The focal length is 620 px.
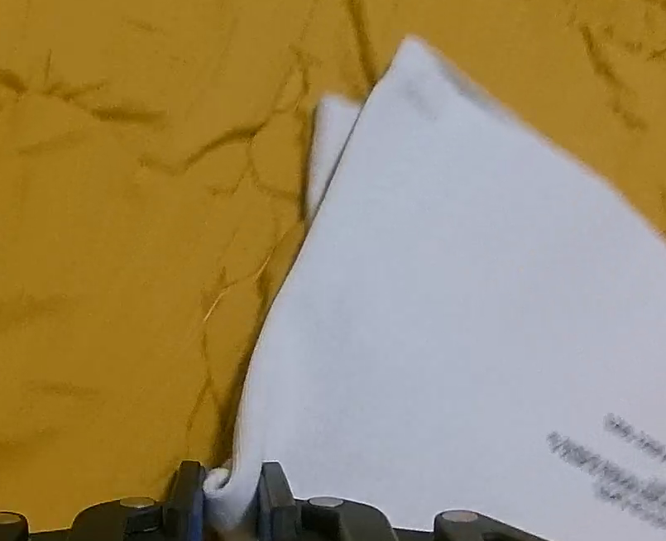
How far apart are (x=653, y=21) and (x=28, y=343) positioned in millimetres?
1075

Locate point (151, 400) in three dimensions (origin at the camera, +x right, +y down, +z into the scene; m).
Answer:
(-0.052, 0.038, 0.171)

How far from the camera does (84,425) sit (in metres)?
0.156

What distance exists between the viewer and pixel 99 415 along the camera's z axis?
0.524ft

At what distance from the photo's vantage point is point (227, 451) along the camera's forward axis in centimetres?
17.8

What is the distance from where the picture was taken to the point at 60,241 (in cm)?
18.8

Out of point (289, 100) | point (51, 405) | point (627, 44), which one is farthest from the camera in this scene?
point (627, 44)

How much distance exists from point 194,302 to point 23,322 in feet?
0.195

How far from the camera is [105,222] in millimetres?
203

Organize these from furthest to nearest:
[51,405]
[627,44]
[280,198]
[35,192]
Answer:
[627,44] > [280,198] > [35,192] > [51,405]

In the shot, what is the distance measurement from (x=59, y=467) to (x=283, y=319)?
90mm

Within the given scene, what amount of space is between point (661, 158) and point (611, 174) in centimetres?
13.7

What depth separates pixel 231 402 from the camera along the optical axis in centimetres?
18.9

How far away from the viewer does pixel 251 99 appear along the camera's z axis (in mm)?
290

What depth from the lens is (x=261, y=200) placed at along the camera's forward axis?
0.837 ft

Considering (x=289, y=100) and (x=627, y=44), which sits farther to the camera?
(x=627, y=44)

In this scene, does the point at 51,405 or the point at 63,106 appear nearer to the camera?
the point at 51,405

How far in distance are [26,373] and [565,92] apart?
19.43 inches

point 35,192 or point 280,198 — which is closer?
point 35,192

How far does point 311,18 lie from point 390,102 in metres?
0.101

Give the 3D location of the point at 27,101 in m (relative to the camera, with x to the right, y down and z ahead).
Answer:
(-0.122, -0.072, 0.224)

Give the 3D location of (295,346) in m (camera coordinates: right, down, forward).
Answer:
(-0.012, 0.025, 0.200)

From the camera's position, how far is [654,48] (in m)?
0.823
